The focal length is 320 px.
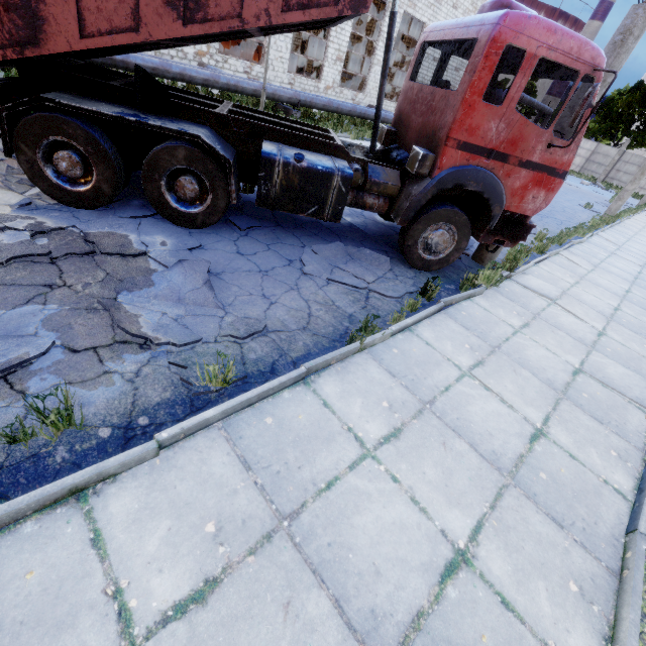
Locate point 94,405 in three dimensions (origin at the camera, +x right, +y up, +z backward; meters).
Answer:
(-1.91, -0.69, -2.70)

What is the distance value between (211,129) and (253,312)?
3072 mm

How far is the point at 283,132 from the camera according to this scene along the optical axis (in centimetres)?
514

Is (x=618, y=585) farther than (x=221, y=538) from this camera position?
Yes

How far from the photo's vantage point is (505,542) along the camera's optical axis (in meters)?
2.67

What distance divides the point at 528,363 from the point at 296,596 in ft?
14.4

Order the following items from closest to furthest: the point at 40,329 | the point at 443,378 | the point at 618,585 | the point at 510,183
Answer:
the point at 618,585, the point at 40,329, the point at 443,378, the point at 510,183

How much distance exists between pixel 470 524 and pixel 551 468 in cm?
134

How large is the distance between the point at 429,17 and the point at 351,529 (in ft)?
110

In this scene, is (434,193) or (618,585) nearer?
(618,585)

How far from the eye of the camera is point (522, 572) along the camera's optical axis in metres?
2.52

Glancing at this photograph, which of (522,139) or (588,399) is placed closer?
(588,399)

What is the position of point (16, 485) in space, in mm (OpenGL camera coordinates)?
(-2040, -1079, -2150)

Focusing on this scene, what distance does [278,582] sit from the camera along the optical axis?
2.10 m

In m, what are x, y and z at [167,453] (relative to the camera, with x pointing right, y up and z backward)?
(-1.23, -1.03, -2.54)

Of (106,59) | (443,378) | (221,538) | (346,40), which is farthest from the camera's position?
(346,40)

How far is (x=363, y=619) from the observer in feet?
6.77

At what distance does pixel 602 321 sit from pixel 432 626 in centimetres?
714

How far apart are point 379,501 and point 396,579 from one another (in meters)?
0.52

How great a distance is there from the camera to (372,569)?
228 centimetres

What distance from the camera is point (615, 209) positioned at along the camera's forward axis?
17453mm

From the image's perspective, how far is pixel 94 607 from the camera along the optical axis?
1.81 metres

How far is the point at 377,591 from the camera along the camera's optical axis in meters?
2.19
